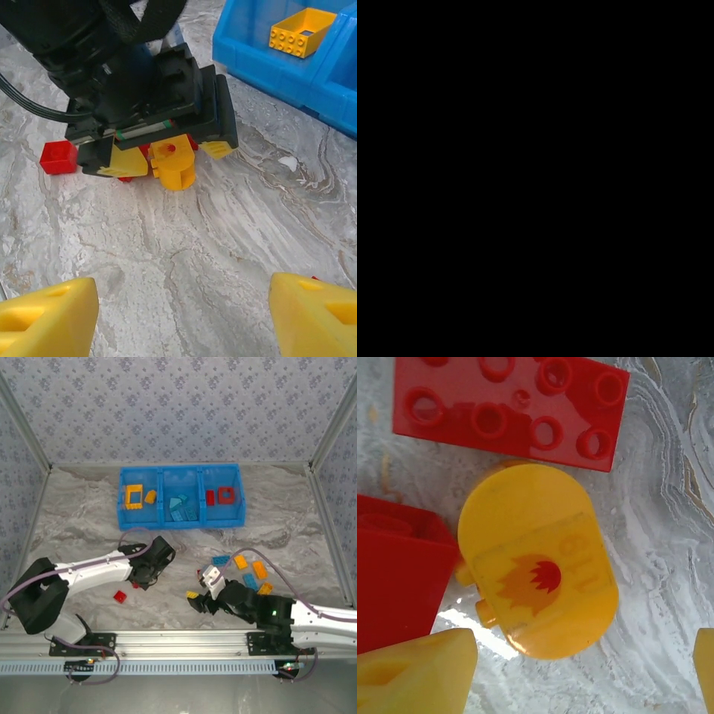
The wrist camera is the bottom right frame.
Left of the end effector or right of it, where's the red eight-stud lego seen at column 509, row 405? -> left
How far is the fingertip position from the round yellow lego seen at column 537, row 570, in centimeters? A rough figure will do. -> 3
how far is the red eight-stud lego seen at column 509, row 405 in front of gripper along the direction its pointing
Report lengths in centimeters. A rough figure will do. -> 2
